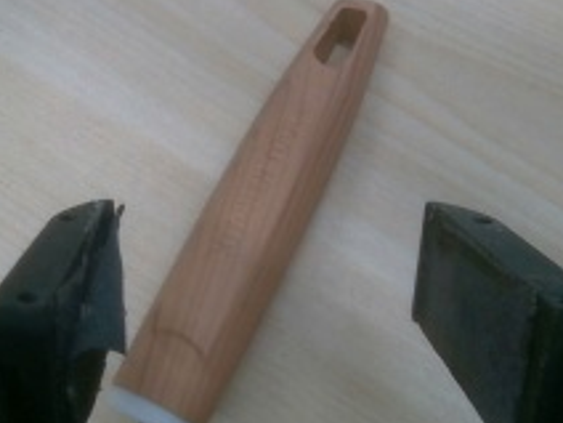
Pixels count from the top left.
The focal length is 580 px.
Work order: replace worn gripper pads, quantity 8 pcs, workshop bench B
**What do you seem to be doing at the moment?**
Probably reaching to grasp a wooden handle

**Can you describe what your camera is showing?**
A brown wooden handle with a slot at one end lies on a pale wood-grain surface between two dark gripper fingers.

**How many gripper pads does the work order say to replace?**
8 pcs

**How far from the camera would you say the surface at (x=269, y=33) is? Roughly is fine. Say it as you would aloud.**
One hundred sixty-nine millimetres.

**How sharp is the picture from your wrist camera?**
Slightly blurry and low resolution

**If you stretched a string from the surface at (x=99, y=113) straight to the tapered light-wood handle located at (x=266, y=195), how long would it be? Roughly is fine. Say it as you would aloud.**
Fifty-seven millimetres.

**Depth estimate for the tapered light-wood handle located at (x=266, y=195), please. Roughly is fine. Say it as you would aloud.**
One hundred thirty-seven millimetres.

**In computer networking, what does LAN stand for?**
Local area network

